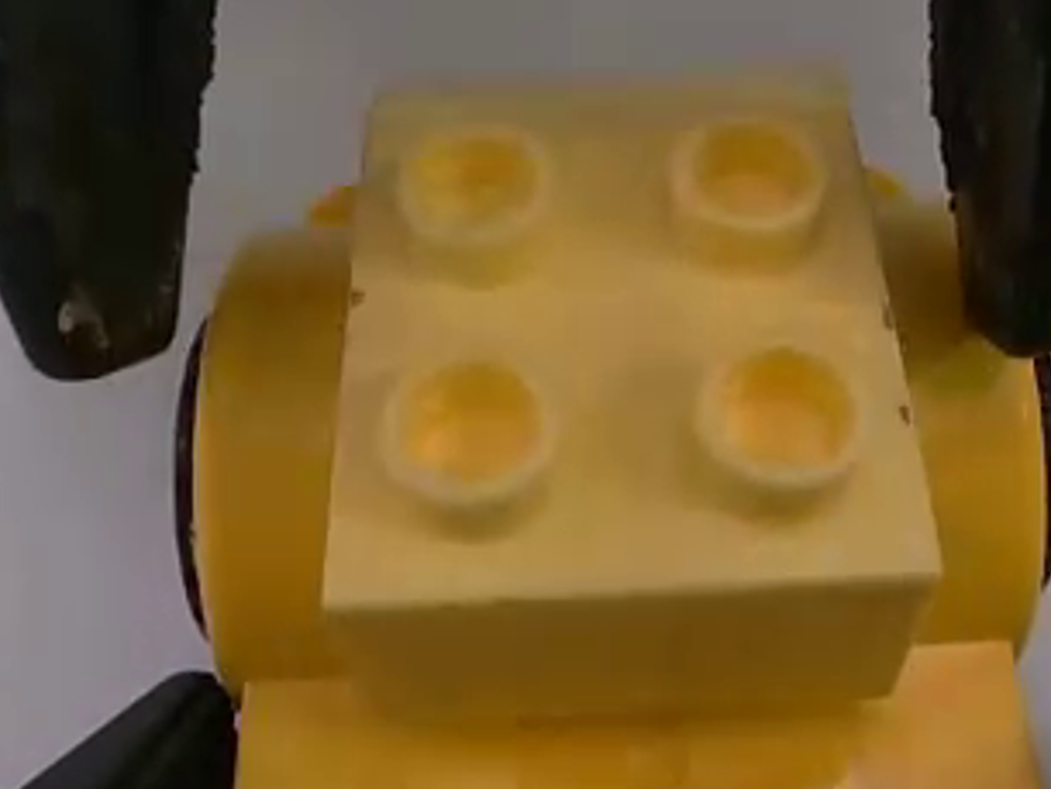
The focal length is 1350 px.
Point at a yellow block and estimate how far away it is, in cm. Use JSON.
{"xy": [632, 480], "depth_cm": 7.1}
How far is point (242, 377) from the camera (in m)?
0.085
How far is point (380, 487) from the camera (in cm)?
7.0
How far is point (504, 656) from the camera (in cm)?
7.2
